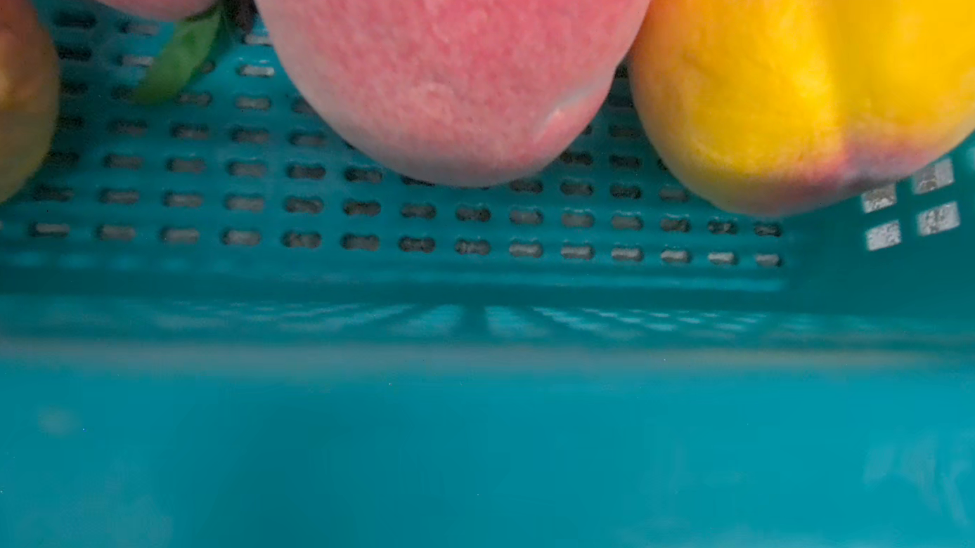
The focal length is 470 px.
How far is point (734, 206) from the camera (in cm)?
11.6
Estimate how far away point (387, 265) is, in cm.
12.9
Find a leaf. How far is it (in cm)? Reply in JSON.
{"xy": [187, 50], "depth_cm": 12.3}
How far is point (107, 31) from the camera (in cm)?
12.6
